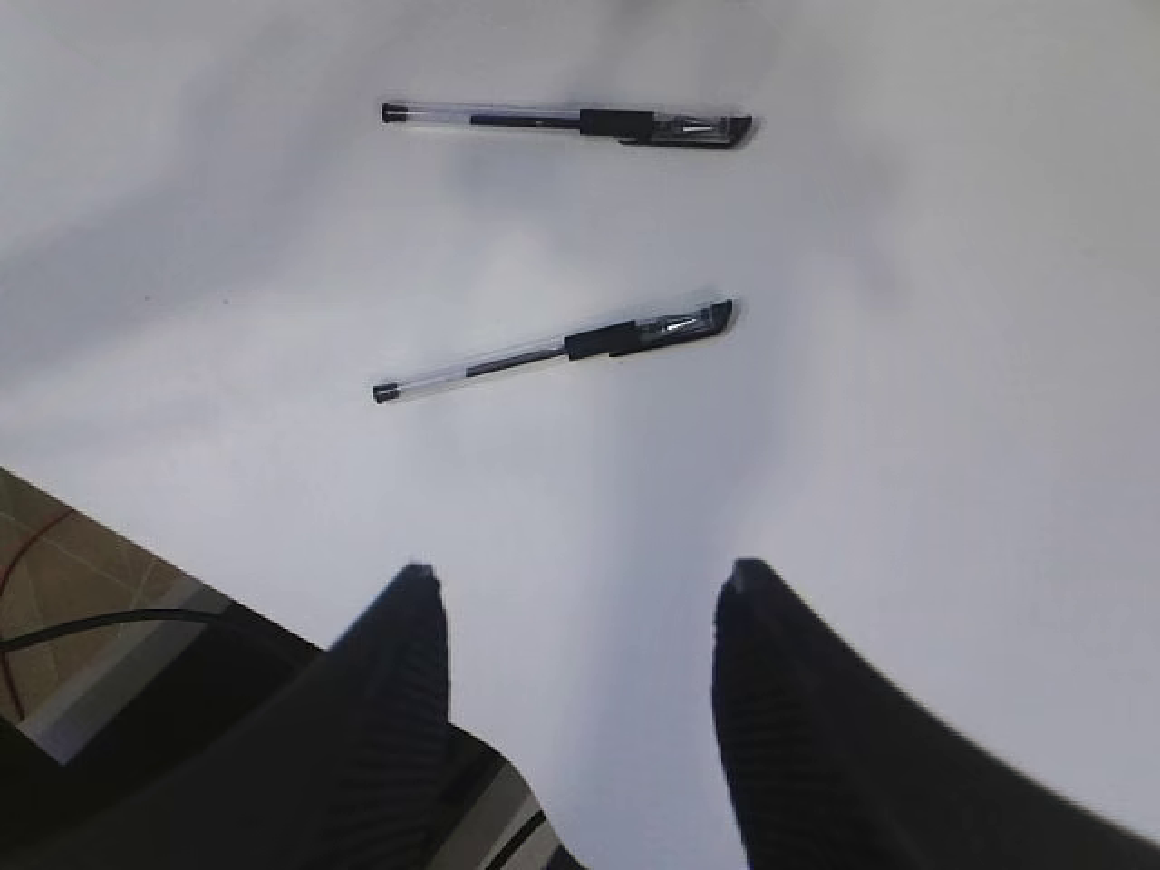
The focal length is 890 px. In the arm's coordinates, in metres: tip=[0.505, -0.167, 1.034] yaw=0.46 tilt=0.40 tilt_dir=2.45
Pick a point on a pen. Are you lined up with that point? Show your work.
Pen: at (635, 336)
Going straight down, the gripper lands at: (664, 425)
Offset right in the image ≈ -0.011 m
Offset up in the image ≈ 0.036 m
Image right, in the arm's axes = (cos(yaw), sin(yaw)) = (cos(0.46), sin(0.46)) = (0.896, 0.444)
Image up, in the arm's axes = (-sin(yaw), cos(yaw)) = (-0.444, 0.896)
Move = offset right * image right + offset up * image up = -0.011 * (0.896, 0.444) + 0.036 * (-0.444, 0.896) = (-0.026, 0.027) m
New position = tip + move = (0.505, -0.167) + (-0.026, 0.027) = (0.479, -0.140) m
Distance to move = sqrt((-0.026)^2 + 0.027^2) = 0.037 m
Lined up (within 0.02 m)? 0.037 >= 0.02, so no
